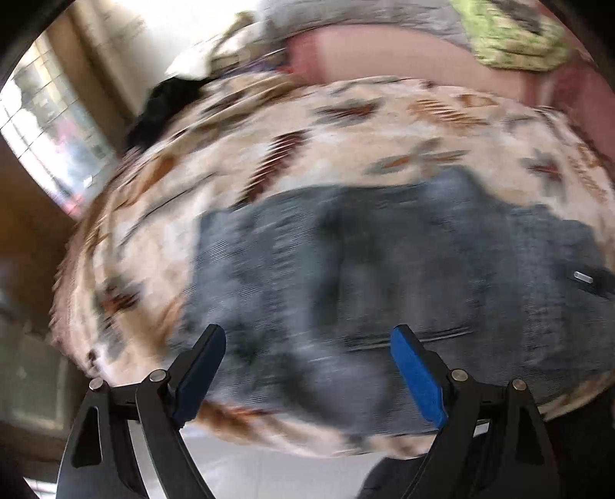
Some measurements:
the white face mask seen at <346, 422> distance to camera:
not visible
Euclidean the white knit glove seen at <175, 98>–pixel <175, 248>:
not found
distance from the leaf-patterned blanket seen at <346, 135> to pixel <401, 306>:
28.0cm
